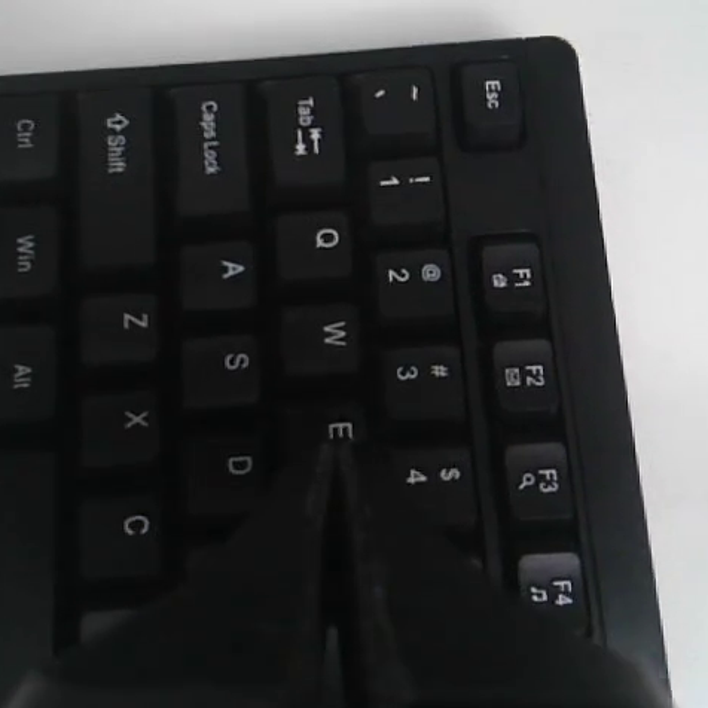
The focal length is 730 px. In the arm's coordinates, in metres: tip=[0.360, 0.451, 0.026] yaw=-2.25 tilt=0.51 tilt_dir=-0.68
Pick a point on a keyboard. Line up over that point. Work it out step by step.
Keyboard: at (182, 275)
Going straight down, the gripper lands at: (331, 524)
Gap right in the picture ≈ -0.029 m
Gap up in the picture ≈ 0.046 m
Picture right, in the arm's axes = (cos(yaw), sin(yaw)) = (cos(-2.25), sin(-2.25)) = (-0.628, -0.778)
Picture up, in the arm's axes = (-sin(yaw), cos(yaw)) = (0.778, -0.628)
Move = gap right * picture right + gap up * picture up = -0.029 * (-0.628, -0.778) + 0.046 * (0.778, -0.628) = (0.054, -0.006) m
New position = tip + move = (0.360, 0.451) + (0.054, -0.006) = (0.414, 0.445) m
Distance to move = sqrt(0.054^2 + (-0.006)^2) = 0.054 m
Lined up already (within 0.02 m)? 0.054 >= 0.02, so no
